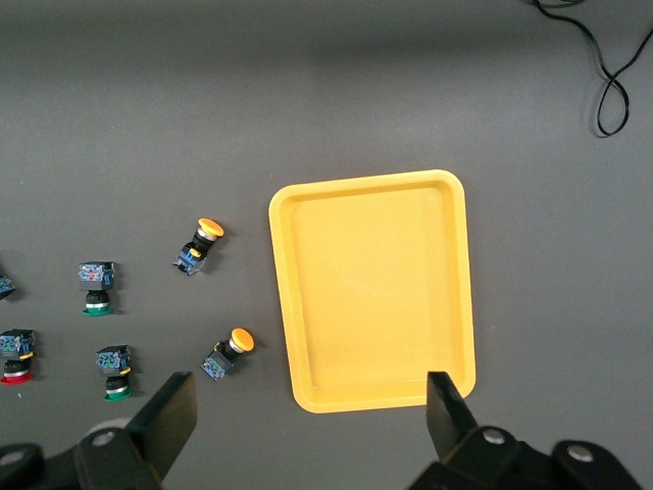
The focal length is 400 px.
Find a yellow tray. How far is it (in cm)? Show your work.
Position in the image: (372, 260)
Edges: (363, 178), (387, 406)
Size in pixels = √((387 − 363)² + (406 − 178)²) = 229 px
Physical size ≈ 33.1 cm
Depth = focal length × physical size / size in pixels = 400 × 33.1 / 229 = 57.8 cm
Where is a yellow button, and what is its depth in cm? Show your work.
Position in the image: (241, 337)
Edges: (233, 329), (252, 348)
Size in pixels = √((252 − 233)² + (348 − 329)²) = 27 px
Physical size ≈ 3.9 cm
Depth = focal length × physical size / size in pixels = 400 × 3.9 / 27 = 57.8 cm
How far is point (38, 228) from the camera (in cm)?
59.6
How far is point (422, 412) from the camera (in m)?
0.606
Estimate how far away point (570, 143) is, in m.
0.541
